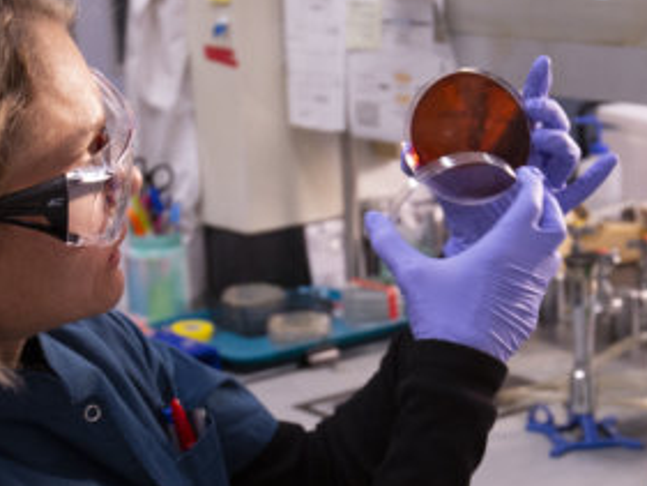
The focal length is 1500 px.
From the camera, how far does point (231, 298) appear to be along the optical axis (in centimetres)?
274

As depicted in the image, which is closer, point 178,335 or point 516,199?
point 516,199

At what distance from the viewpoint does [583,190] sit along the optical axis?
5.22 ft

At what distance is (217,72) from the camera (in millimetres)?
2831

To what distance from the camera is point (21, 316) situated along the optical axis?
1331 mm

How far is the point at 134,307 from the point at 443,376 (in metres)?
1.68

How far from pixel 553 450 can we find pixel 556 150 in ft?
2.44

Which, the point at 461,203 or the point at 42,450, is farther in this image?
the point at 461,203

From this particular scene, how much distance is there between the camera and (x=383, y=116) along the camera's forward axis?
2.61 m

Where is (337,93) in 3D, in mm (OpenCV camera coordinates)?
(26, -264, 2696)

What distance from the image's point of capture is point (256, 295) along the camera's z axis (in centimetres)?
274

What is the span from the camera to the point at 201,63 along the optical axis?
9.40ft

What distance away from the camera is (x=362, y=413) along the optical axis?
154cm

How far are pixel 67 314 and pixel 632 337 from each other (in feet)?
4.74

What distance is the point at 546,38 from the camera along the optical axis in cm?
214

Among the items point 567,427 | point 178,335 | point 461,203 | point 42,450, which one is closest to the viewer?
point 42,450

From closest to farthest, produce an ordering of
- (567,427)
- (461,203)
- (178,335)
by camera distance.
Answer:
(461,203)
(567,427)
(178,335)

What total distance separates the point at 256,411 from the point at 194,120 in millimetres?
1428

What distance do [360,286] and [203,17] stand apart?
1.91 feet

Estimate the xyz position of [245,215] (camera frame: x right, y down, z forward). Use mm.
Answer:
(-145, -50, 2821)

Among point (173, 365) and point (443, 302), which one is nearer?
point (443, 302)

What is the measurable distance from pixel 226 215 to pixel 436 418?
166cm

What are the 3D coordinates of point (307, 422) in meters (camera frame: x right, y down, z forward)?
(-0.03, 0.28, 2.30)
